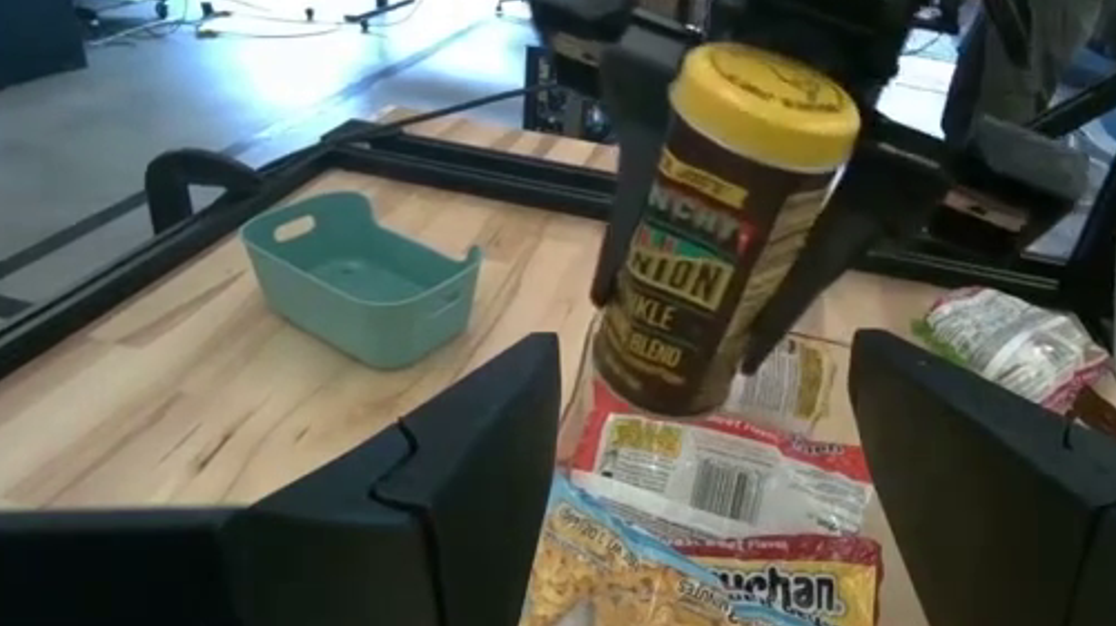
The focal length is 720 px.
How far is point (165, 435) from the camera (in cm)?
40.0
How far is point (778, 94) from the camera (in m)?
0.174
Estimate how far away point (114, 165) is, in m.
2.443
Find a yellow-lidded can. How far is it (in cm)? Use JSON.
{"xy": [762, 132], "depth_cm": 16.9}
